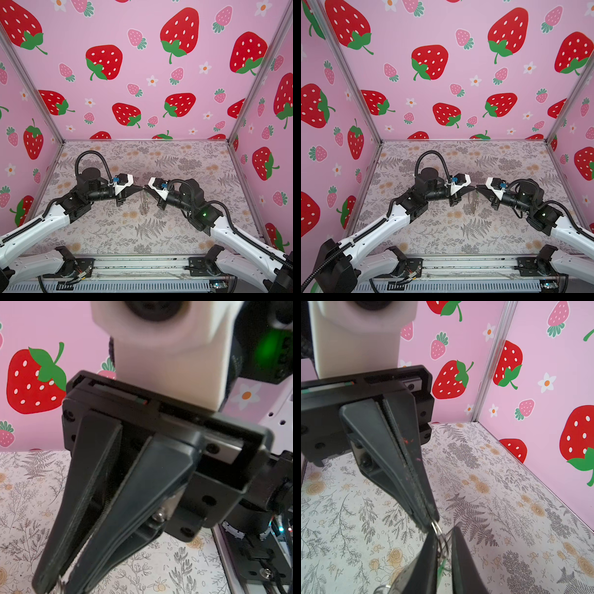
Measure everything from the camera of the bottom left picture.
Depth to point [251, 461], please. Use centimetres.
12.9 centimetres
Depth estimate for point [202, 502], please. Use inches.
5.8 inches
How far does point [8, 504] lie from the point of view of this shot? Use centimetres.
49.2 centimetres
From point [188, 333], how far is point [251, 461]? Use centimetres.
6.6 centimetres
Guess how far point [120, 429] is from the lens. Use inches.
4.7 inches
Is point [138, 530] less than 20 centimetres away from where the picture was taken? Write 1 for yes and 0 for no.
1
